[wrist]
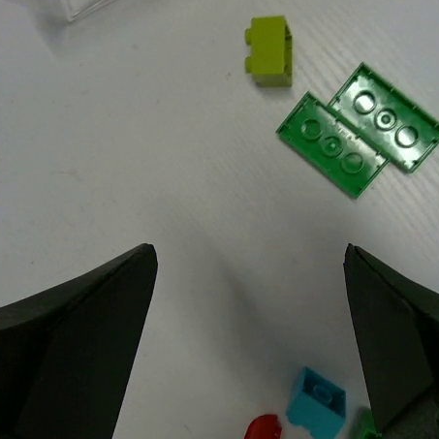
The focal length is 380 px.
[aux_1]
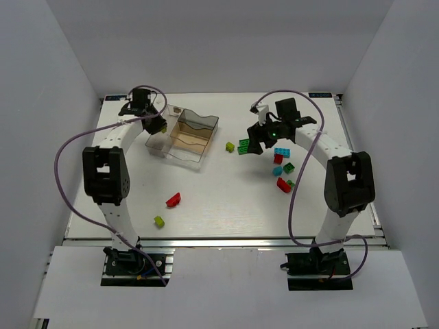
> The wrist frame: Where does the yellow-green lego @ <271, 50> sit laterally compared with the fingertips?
0.9cm to the right
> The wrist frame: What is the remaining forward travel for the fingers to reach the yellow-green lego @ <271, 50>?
About 12.1cm
